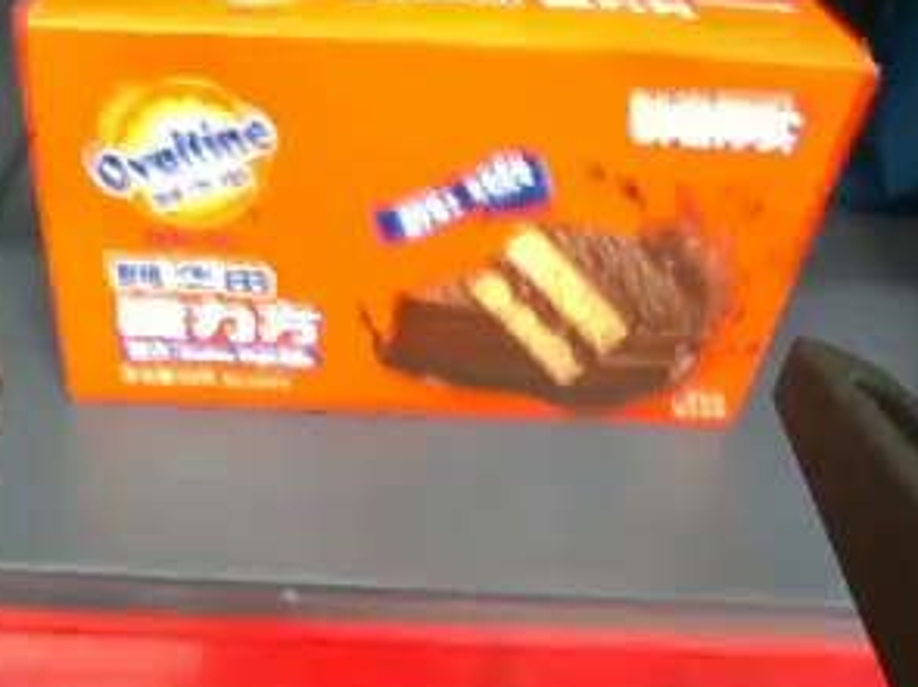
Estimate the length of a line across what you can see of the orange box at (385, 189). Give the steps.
True size ≈ 18.5 cm
Edge pixels: (35, 177), (819, 206)
Size in the image = √((819 - 35)² + (206 - 177)²) = 785 px
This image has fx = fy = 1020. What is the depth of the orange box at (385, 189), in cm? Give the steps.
Depth = focal length · true size / size in the image = 1020 · 18.5 / 785 = 24.0 cm
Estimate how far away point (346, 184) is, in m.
0.24
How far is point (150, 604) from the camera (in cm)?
23.3
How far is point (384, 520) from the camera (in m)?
0.25
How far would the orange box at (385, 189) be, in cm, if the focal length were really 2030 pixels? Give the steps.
Depth = focal length · true size / size in the image = 2030 · 18.5 / 785 = 47.8 cm
